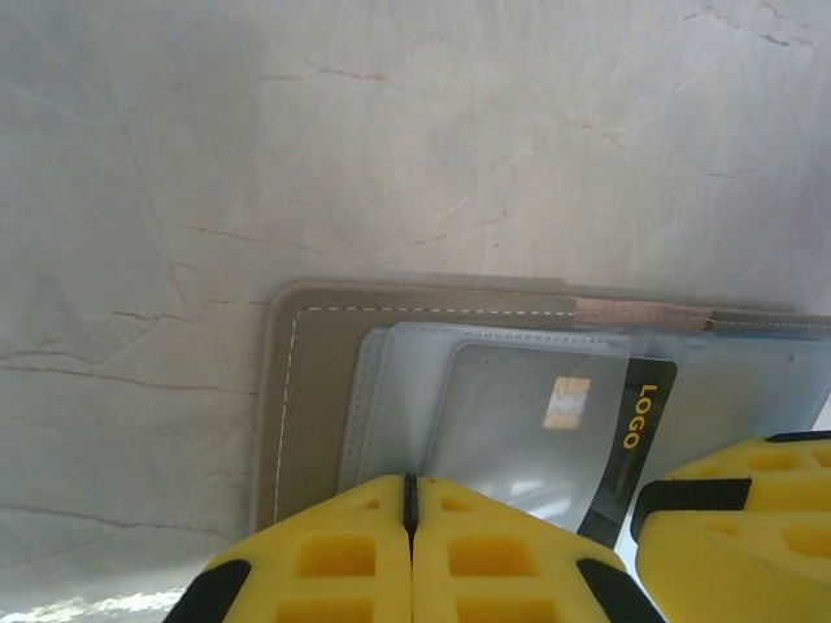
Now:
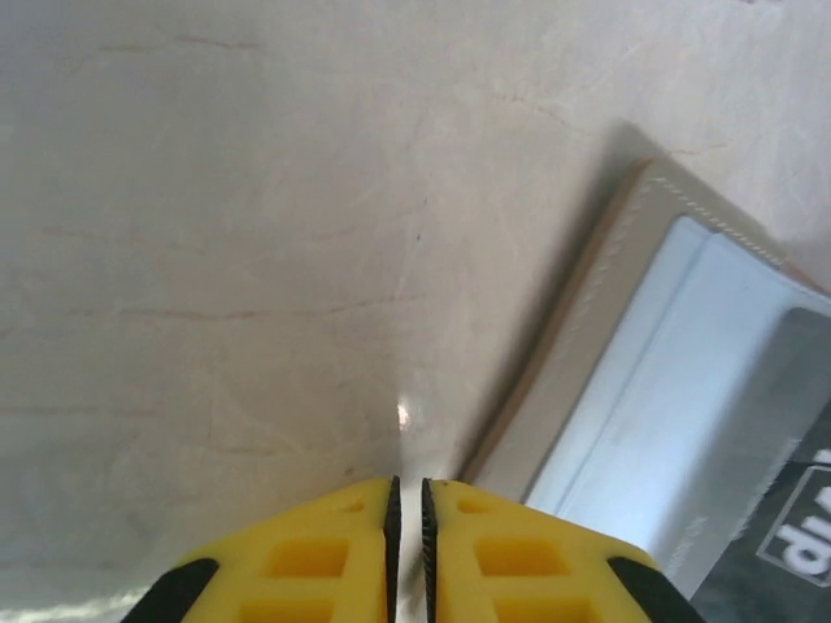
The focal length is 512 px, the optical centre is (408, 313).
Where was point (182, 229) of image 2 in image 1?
[308, 231]
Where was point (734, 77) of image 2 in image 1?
[768, 109]
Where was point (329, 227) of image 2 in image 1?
[424, 233]
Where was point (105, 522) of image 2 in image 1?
[217, 489]
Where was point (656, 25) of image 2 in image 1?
[705, 63]
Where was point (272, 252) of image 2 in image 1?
[377, 253]
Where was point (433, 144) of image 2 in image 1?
[514, 164]
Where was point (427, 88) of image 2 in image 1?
[514, 115]
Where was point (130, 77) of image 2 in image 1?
[282, 101]
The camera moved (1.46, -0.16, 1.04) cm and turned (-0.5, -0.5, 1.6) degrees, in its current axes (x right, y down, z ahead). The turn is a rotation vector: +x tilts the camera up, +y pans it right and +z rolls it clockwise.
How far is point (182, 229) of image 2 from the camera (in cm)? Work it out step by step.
In image 1: (308, 231)
Lens distortion: small
With the camera's turn undone = (308, 231) rotated by (0.5, 0.5, -1.6) degrees = (310, 229)
Shift in x = 310 − 182 = 128 px
Pixels from centre = 310 − 408 = -98 px
Depth = (focal length × move right − pixels from centre × move ahead) ÷ shift = (512 × 1.46 − (-98) × 1.04) ÷ 128 = (747.52 − (-101.92)) ÷ 128 = 849.44 ÷ 128 = 6.6 cm
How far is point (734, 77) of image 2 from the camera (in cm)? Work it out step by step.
In image 1: (768, 109)
Lens distortion: small
With the camera's turn undone = (768, 109) rotated by (0.5, 0.5, -1.6) degrees = (770, 92)
Shift in x = 770 − 734 = 36 px
Pixels from centre = 770 − 408 = 362 px
Depth = (focal length × move right − pixels from centre × move ahead) ÷ shift = (512 × 1.46 − 362 × 1.04) ÷ 36 = (747.52 − 376.48) ÷ 36 = 371.04 ÷ 36 = 10.3 cm
